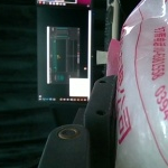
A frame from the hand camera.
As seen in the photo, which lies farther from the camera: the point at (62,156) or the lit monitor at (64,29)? lit monitor at (64,29)
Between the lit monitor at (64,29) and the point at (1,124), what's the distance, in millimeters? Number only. 1069
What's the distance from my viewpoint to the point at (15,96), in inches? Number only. 91.8
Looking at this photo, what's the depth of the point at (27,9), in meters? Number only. 2.252
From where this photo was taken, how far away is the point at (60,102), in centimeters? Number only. 197.0
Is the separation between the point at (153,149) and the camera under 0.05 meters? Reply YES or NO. NO.
